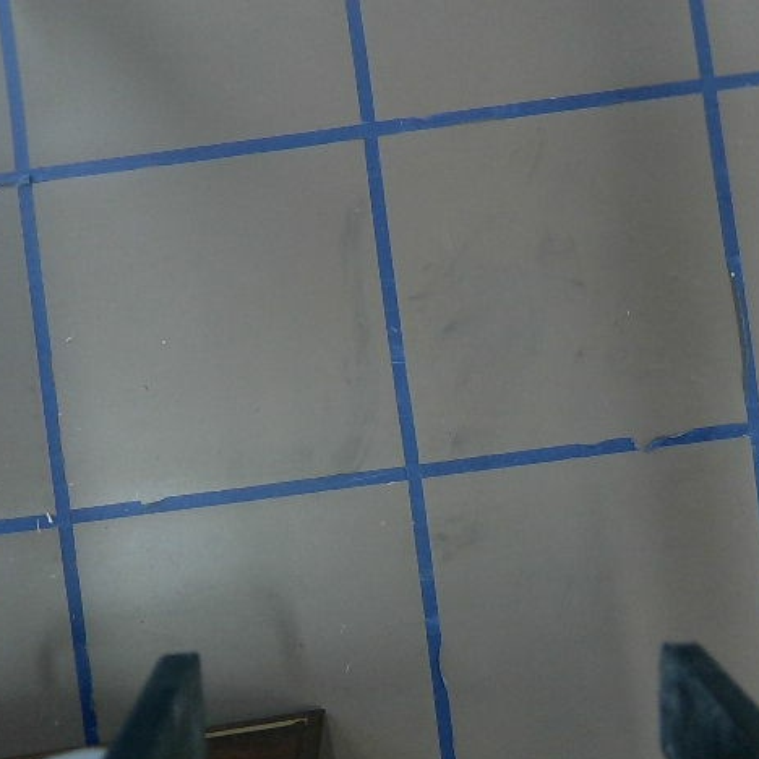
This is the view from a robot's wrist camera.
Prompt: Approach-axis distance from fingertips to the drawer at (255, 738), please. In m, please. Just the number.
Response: 0.316

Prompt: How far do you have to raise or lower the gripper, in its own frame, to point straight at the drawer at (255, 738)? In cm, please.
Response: 20.6 down

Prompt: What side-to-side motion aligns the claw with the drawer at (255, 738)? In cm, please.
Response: 9.0 to the left

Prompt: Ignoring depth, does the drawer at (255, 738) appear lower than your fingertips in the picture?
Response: yes

